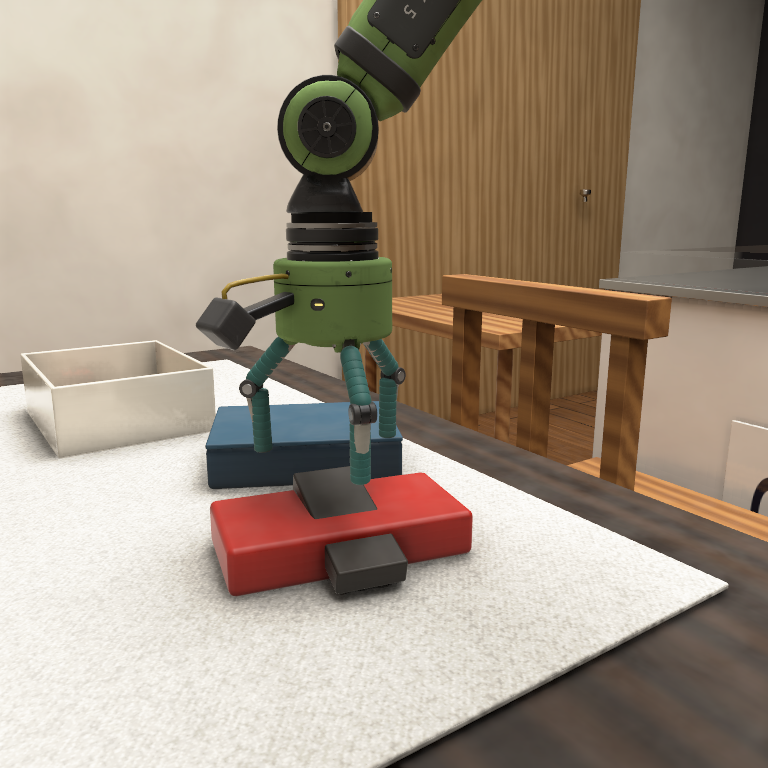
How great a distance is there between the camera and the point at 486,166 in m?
3.272

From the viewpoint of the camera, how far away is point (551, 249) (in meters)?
3.622

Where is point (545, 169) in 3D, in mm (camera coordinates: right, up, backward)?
(800, 1063, -3486)

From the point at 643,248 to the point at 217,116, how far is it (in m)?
2.667

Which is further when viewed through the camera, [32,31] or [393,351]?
[393,351]

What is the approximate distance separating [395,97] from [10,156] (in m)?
2.249

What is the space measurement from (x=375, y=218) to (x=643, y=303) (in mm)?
2237

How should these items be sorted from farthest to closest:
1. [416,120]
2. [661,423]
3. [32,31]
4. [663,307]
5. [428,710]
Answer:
[416,120] → [32,31] → [661,423] → [663,307] → [428,710]

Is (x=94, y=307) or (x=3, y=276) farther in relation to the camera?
(x=94, y=307)

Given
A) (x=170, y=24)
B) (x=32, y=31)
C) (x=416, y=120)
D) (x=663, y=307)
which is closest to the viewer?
(x=663, y=307)

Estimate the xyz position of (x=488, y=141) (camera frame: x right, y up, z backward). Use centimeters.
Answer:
(48.3, 112.0, -324.9)

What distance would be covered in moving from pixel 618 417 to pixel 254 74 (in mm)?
2258

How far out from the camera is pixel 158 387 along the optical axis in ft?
2.515

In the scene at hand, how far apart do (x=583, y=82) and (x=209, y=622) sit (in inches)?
144.23

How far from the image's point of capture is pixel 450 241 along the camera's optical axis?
10.632ft

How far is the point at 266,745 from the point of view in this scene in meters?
0.337

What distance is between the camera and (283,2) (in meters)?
2.662

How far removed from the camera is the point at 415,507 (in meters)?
0.521

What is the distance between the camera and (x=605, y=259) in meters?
3.875

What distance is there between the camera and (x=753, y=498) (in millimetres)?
1323

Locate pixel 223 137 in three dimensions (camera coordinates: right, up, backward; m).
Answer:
(-0.601, 0.924, -2.636)

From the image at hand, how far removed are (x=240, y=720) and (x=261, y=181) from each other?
2.619 m

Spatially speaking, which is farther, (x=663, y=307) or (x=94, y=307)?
(x=94, y=307)
